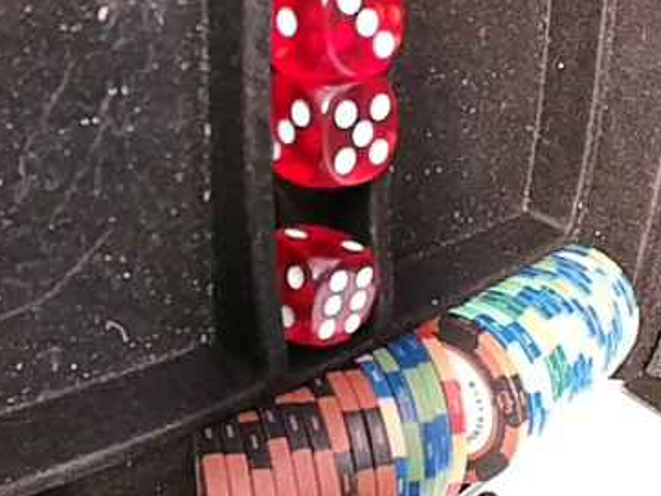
distance from camera to pixel [537, 386]: 122 mm
camera-to-pixel [252, 2] distance: 76 mm
pixel [608, 74] depth (from camera): 138 mm
distance pixel [276, 188] to pixel [608, 74]: 90 mm
measured distance pixel [252, 2] to pixel [357, 52]: 16 mm
nearer of pixel [417, 375] and pixel [357, 52]: pixel [357, 52]
pixel [184, 0] camera depth: 79 mm
est. distance pixel [417, 375] to pixel [537, 386]: 30 mm
